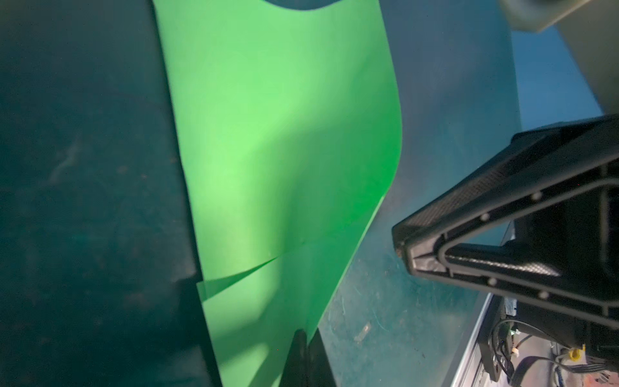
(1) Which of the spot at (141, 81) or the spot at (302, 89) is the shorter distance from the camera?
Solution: The spot at (141, 81).
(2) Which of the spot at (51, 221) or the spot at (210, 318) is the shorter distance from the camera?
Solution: The spot at (51, 221).
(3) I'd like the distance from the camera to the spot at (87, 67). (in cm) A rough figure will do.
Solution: Around 6 cm.
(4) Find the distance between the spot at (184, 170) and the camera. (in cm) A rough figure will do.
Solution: Around 7 cm.
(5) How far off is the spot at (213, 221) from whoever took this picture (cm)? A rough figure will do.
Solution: Around 8 cm.
